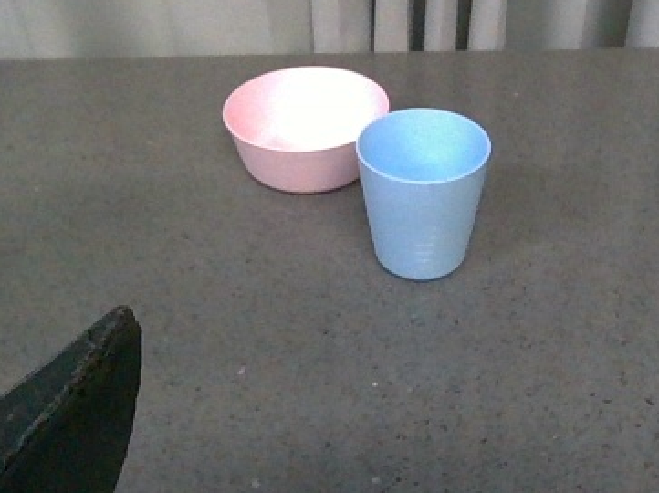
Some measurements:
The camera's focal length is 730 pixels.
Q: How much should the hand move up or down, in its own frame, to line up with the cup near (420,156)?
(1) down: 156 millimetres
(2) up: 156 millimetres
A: 1
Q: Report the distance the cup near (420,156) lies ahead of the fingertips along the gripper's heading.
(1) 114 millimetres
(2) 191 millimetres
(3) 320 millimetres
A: 3
